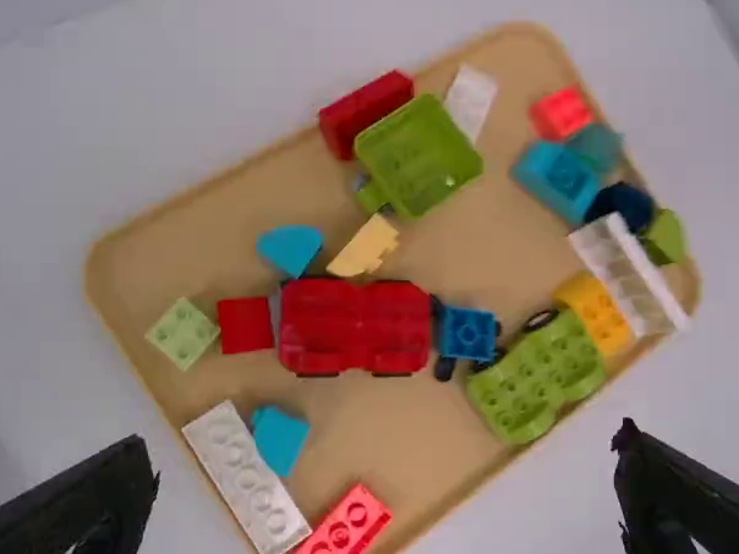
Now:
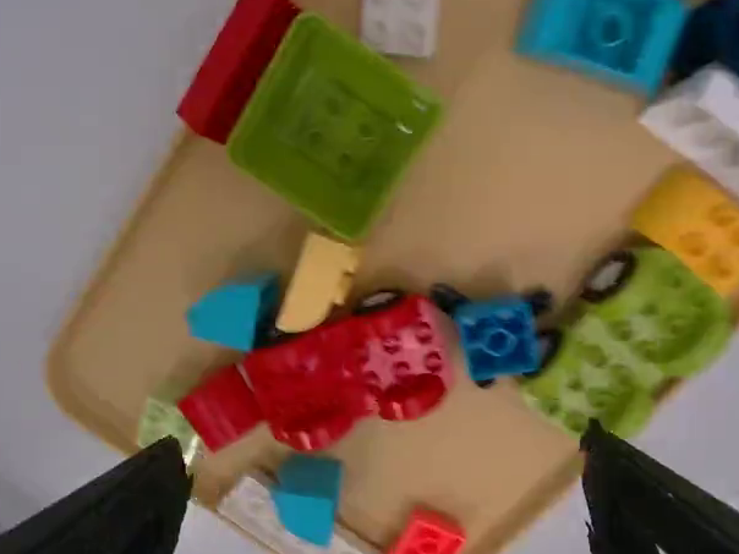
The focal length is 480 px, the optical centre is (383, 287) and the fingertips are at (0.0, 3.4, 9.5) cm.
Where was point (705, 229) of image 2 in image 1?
[597, 307]
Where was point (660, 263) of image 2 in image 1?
[571, 316]
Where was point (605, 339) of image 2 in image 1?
[532, 359]
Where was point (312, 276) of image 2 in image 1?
[364, 243]
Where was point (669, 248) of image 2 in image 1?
[577, 311]
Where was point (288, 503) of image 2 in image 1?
[266, 424]
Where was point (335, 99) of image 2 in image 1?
[417, 149]
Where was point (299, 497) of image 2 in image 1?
[280, 420]
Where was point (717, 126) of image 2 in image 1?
[613, 244]
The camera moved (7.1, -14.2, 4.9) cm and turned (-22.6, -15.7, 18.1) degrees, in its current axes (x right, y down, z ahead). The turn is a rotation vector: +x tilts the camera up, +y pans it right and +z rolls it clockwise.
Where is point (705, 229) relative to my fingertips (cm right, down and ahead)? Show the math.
Same point in image 1: (597, 307)
Lens distortion: small
With the camera's turn undone = (597, 307) rotated by (22.6, 15.7, -18.1) degrees = (776, -22)
Parallax in y = -22 - 229 = -251 px
Pixels from centre = -22 - 287 = -309 px
Depth = (focal length · move down - pixels from centre · move ahead) / parallax = (480 · (-14.2) - (-309) · 4.9) / (-251) = (-6816 - (-1514.1)) / (-251) = -5301.9 / (-251) = 21.1 cm
Right of the camera ≈ 14.3 cm
Down from the camera ≈ -2.6 cm
Offset = (right, down, depth) - fingertips = (14.3, -2.6, 21.1) - (0.0, 3.4, 9.5) = (14.3, -6.0, 11.6) cm
Is that point where the fingertips would close? no
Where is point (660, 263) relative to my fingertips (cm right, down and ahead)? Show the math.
Same point in image 1: (571, 316)
Lens distortion: small
With the camera's turn undone = (571, 316) rotated by (22.6, 15.7, -18.1) degrees = (738, 6)
Parallax in y = 6 - 263 = -257 px
Pixels from centre = 6 - 287 = -281 px
Depth = (focal length · move down - pixels from centre · move ahead) / parallax = (480 · (-14.2) - (-281) · 4.9) / (-257) = (-6816 - (-1376.9)) / (-257) = -5439.1 / (-257) = 21.2 cm
Right of the camera ≈ 12.4 cm
Down from the camera ≈ -1.1 cm
Offset = (right, down, depth) - fingertips = (12.4, -1.1, 21.2) - (0.0, 3.4, 9.5) = (12.4, -4.5, 11.7) cm
Is that point where the fingertips would close? no
